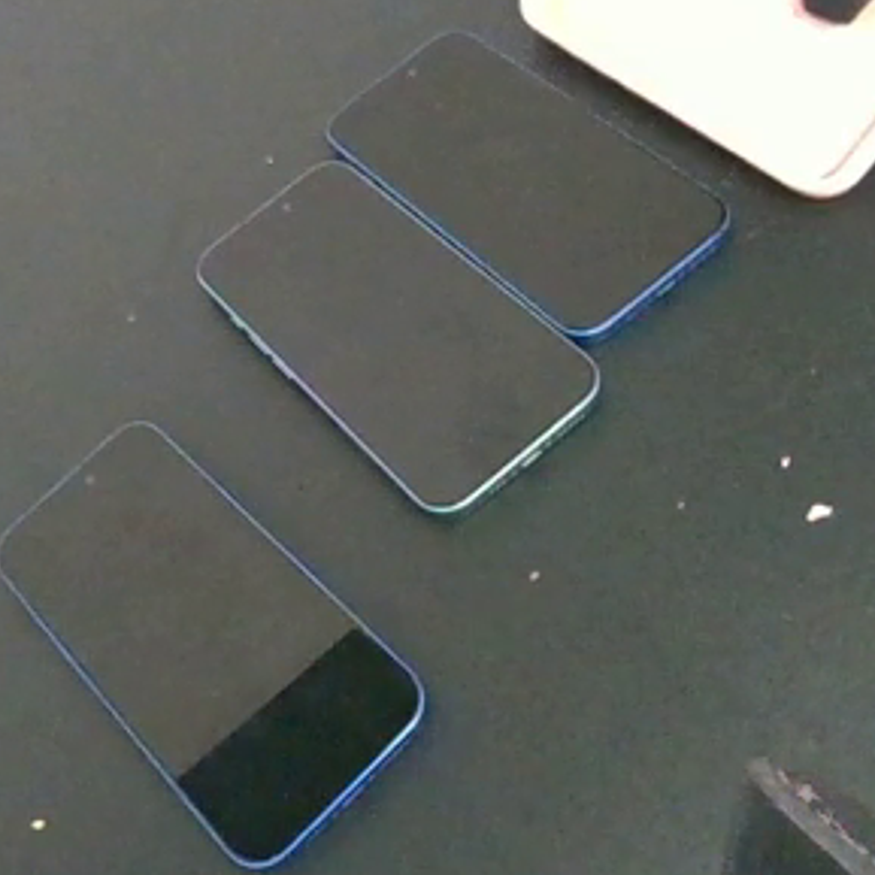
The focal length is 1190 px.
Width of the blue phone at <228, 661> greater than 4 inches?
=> No.
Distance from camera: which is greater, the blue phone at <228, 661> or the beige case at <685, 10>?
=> The beige case.
